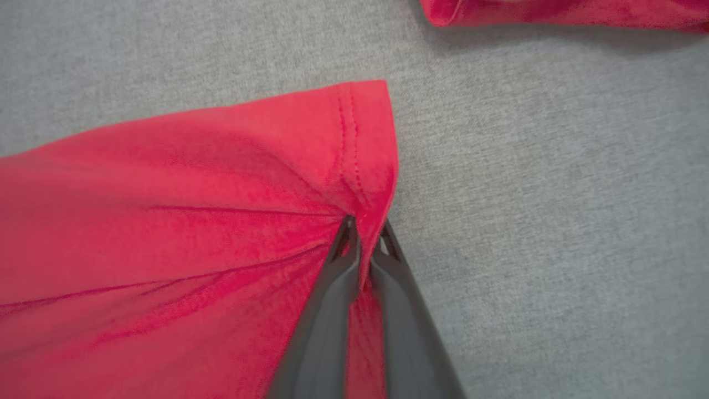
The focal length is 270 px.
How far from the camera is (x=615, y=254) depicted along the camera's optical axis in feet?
0.357

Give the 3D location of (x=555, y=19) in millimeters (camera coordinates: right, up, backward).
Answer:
(83, 73, -108)

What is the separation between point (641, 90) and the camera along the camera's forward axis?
0.373ft

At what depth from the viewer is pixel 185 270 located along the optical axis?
0.345 ft

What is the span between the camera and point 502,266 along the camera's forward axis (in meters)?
0.110

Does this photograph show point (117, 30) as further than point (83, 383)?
Yes

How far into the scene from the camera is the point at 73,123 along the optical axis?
0.394 ft

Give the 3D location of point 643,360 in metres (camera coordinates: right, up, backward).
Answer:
(0.121, -0.068, -0.106)

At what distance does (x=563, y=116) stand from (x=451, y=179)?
5.6cm

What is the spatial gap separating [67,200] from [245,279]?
0.261 feet

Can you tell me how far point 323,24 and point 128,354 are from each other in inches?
6.39

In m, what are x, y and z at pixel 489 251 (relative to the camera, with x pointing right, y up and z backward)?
(0.055, -0.022, -0.111)

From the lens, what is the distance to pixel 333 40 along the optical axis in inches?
4.76

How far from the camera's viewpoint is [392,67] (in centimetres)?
11.8

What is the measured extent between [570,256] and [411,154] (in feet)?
0.255

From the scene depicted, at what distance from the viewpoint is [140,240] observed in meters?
0.106

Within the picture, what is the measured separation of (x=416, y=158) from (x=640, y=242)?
0.099 m

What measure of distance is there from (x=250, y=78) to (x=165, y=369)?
0.411ft

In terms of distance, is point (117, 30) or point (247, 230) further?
point (117, 30)

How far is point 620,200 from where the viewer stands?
110 millimetres
